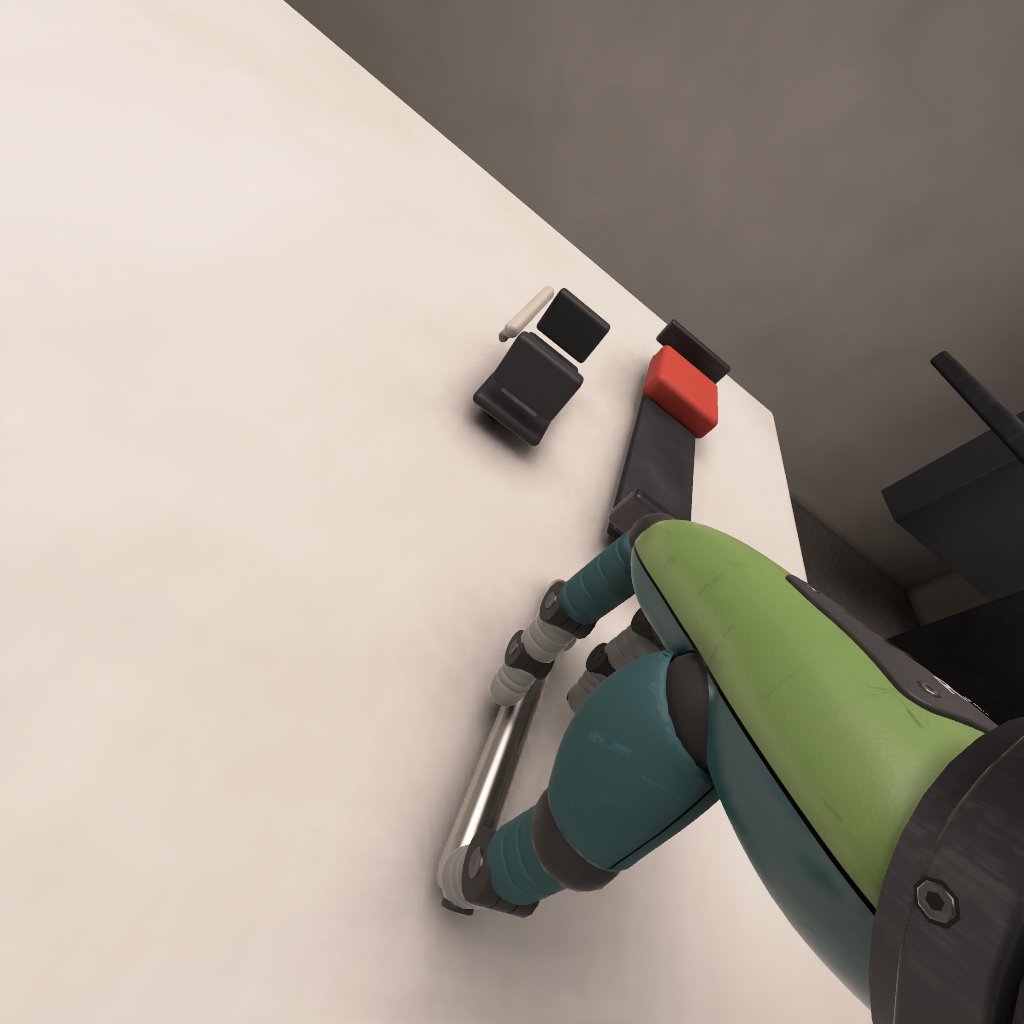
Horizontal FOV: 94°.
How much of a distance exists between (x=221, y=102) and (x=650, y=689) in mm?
496

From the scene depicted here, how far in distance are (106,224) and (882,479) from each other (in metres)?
3.004

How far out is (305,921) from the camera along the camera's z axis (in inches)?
5.21

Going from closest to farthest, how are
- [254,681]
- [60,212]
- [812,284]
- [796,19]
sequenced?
[254,681], [60,212], [796,19], [812,284]

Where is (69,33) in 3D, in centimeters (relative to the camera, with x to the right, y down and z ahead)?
(-28.4, -30.7, 30.5)

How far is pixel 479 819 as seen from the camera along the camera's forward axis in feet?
0.523

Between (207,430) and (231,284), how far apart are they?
0.106 metres

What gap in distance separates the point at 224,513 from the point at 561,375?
17.9cm

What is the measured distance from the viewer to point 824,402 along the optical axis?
89.43 inches

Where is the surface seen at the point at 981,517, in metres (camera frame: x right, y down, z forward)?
(1.606, 0.019, 1.622)

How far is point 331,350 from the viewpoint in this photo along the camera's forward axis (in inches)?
10.52

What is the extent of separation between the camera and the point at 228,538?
0.180 metres

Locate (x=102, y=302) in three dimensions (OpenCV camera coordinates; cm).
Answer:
(-18.0, -9.2, 20.8)

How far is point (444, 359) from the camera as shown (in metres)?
0.321

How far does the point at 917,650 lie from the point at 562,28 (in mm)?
2423

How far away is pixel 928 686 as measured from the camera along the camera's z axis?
7.3 cm

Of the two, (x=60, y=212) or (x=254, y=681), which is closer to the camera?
(x=254, y=681)

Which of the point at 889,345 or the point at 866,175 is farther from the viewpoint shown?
the point at 889,345

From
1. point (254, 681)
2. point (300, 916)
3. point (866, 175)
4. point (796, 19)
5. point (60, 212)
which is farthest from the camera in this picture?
point (866, 175)

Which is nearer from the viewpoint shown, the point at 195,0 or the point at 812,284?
the point at 195,0

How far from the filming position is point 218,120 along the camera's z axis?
34.0 cm

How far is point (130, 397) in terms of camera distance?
190 mm

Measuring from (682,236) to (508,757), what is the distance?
93.97 inches
